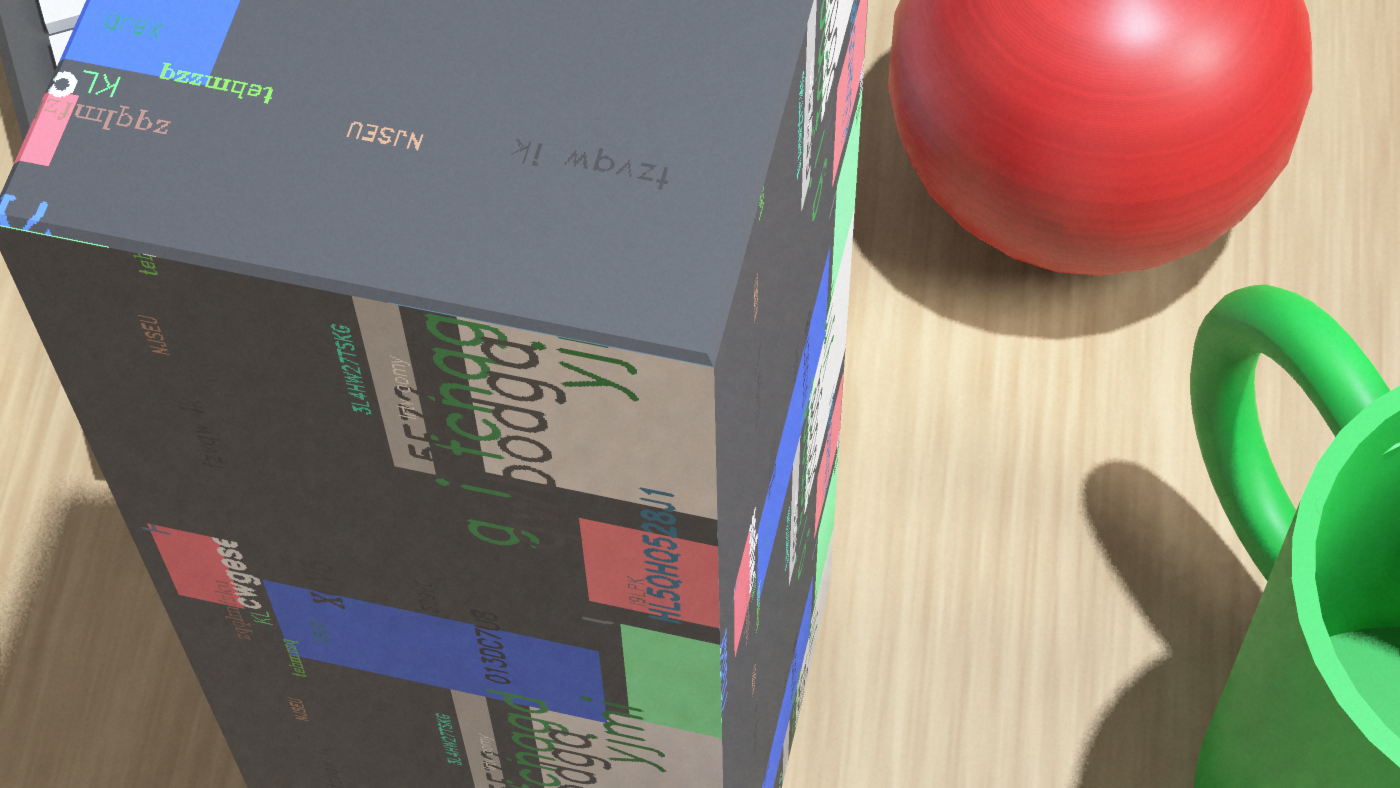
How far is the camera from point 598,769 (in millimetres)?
316

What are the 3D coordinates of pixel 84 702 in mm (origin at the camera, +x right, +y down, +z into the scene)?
(-100, 50, 423)

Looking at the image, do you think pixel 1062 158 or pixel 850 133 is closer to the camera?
pixel 850 133

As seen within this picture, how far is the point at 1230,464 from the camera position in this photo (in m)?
0.41

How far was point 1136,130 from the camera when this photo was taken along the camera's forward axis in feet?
1.34

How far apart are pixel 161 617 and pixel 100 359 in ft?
0.61

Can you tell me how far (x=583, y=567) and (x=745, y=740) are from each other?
0.07 meters

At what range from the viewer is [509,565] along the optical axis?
0.27m

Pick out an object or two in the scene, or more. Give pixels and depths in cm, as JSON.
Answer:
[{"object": "mug", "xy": [1356, 492], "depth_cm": 36.7}]

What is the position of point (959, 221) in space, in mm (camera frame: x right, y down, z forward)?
(44, -29, 441)

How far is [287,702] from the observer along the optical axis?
32.2 centimetres

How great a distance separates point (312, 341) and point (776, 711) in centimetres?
14.9

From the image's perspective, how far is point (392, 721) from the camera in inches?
12.56

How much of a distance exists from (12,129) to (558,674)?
0.756 feet

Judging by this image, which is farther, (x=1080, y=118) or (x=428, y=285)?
(x=1080, y=118)

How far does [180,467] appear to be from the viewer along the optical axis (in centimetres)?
26.9

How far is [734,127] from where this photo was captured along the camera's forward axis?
0.24 metres

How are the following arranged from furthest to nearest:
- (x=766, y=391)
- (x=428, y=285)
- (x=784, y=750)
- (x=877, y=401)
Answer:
(x=877, y=401)
(x=784, y=750)
(x=766, y=391)
(x=428, y=285)
